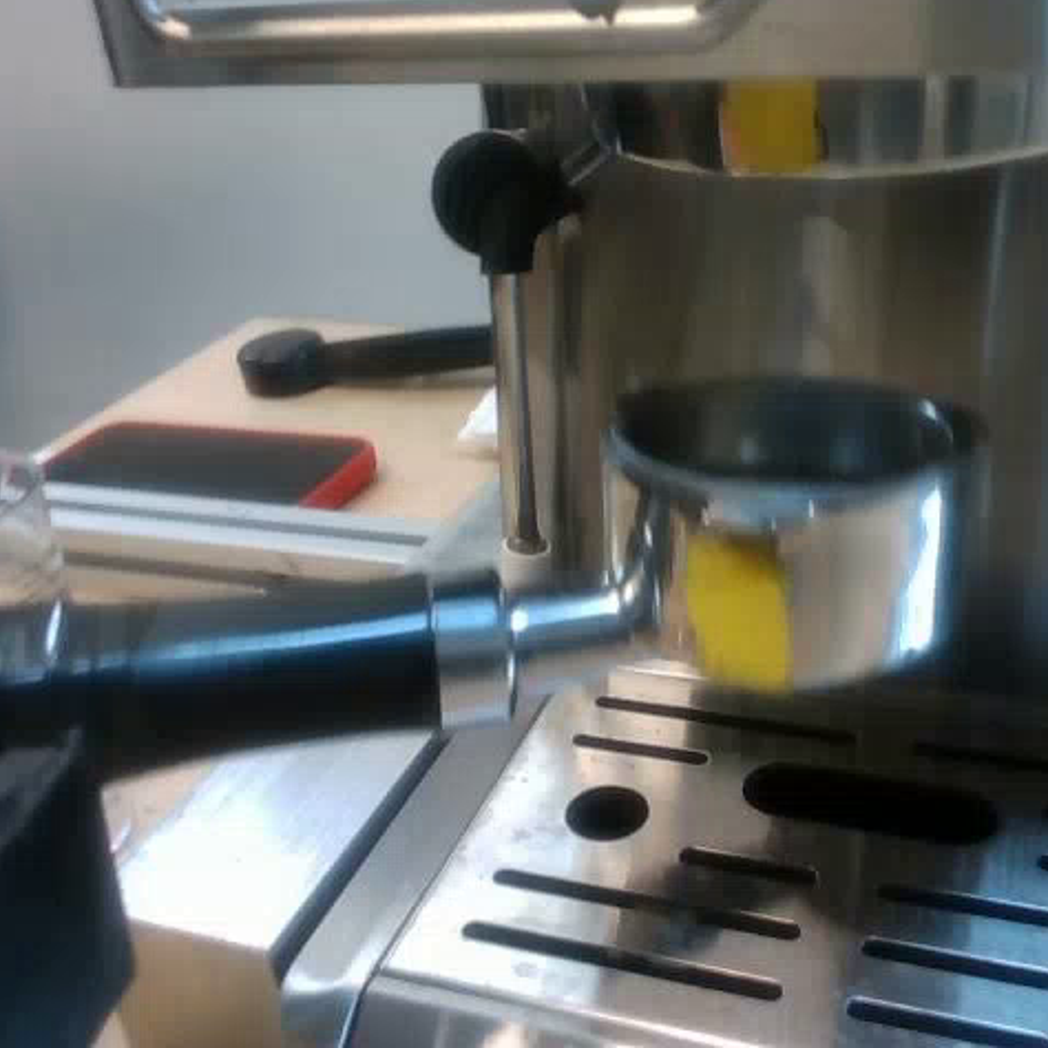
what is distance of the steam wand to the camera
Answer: 32.1 cm.
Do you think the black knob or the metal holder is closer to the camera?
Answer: The metal holder.
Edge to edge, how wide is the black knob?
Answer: 2.7 cm.
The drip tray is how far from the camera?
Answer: 27.7 cm.
